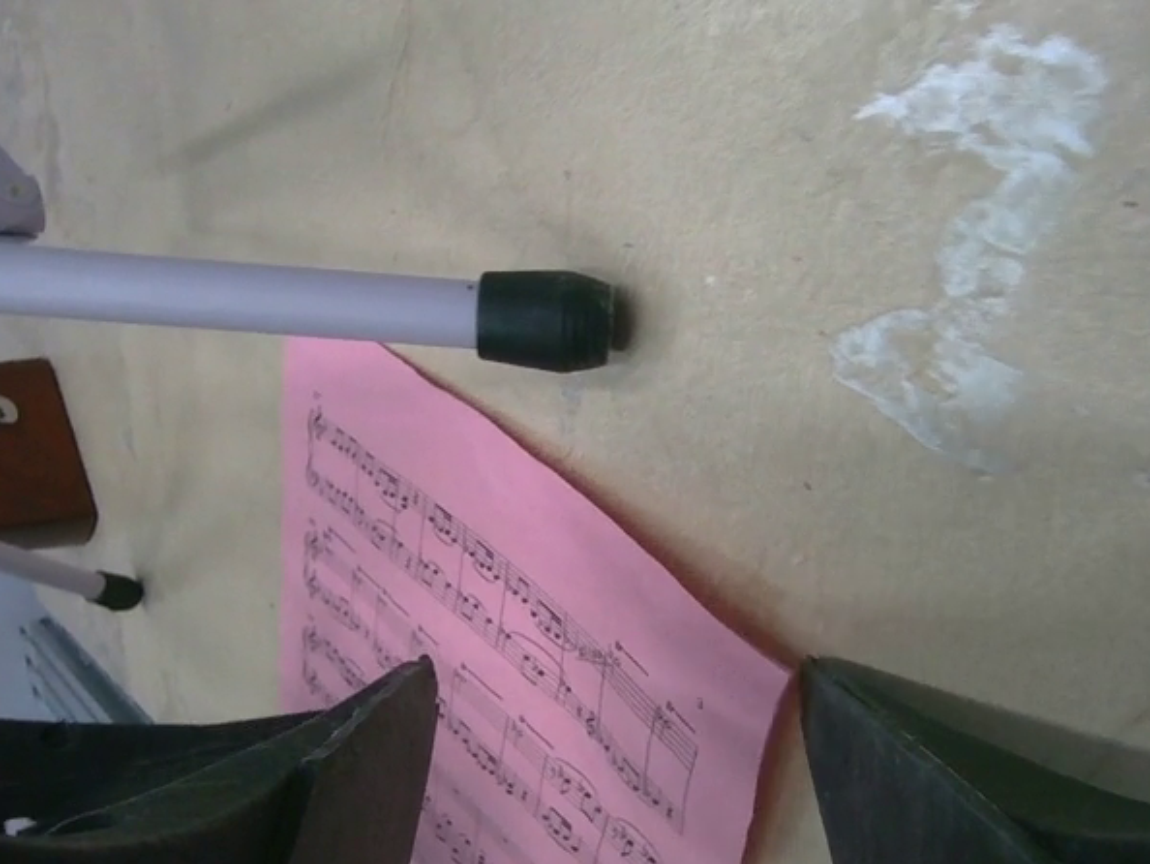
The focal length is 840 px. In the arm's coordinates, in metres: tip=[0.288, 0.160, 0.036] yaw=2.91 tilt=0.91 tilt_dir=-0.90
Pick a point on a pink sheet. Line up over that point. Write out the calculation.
Pink sheet: pixel (455, 560)
Where the gripper would land: (725, 633)
Error right in the image ≈ -0.093 m
Error up in the image ≈ -0.007 m (measured in the arm's xy plane; from this camera angle, the point appears above the landing spot)
Image right, in the arm's axes = (cos(yaw), sin(yaw)) = (cos(2.91), sin(2.91)) = (-0.973, 0.230)
Image up, in the arm's axes = (-sin(yaw), cos(yaw)) = (-0.230, -0.973)
Move = error right × image right + error up × image up = -0.093 × (-0.973, 0.230) + (-0.007) × (-0.230, -0.973) = (0.092, -0.015) m
Goal = tip + move = (0.288, 0.160) + (0.092, -0.015) = (0.380, 0.145) m
Distance to move = √(0.092² + (-0.015)²) = 0.093 m
Lined up to begin with (within 0.02 m)? 0.093 ≥ 0.02, so no
